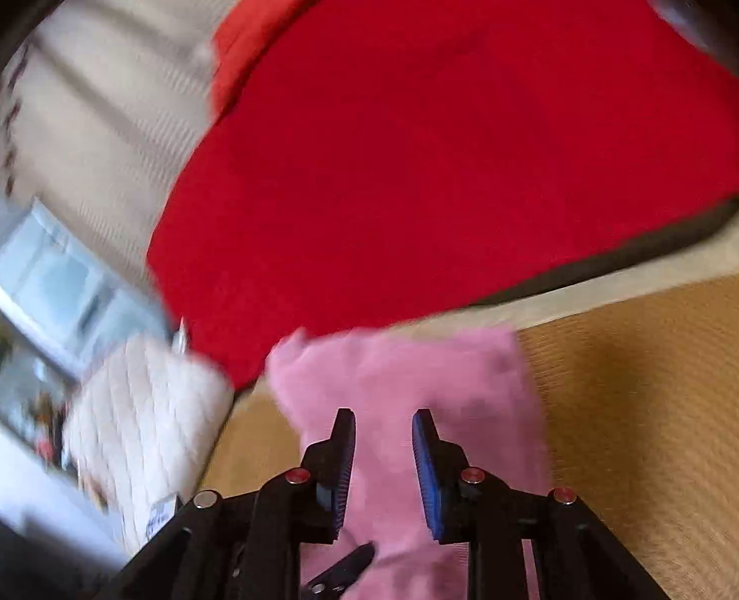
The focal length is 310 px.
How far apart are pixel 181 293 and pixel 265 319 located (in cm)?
39.5

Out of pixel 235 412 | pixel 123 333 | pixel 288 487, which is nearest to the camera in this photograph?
pixel 288 487

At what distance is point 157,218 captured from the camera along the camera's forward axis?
0.917m

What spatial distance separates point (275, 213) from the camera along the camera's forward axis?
479 millimetres

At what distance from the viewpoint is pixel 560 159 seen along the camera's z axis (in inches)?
9.32

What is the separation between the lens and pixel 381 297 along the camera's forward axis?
408mm

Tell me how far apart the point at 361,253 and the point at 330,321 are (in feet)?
0.392

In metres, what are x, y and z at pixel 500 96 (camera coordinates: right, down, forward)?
(0.132, -0.218, 0.250)

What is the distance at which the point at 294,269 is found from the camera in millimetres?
481

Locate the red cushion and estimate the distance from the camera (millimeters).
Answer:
(448, 148), 304 millimeters

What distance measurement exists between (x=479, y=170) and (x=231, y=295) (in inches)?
20.32

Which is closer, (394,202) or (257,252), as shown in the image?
(394,202)

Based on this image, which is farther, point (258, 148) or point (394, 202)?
point (258, 148)

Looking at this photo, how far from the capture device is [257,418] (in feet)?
1.540

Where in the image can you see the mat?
(663,398)

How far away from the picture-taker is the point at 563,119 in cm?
22.0

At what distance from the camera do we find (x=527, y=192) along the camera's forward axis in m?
0.269

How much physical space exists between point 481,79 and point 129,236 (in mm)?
1311

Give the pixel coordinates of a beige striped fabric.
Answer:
[103, 98]

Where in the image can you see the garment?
[423, 378]

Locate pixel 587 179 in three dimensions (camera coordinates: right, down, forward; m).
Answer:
(0.206, -0.123, 0.225)
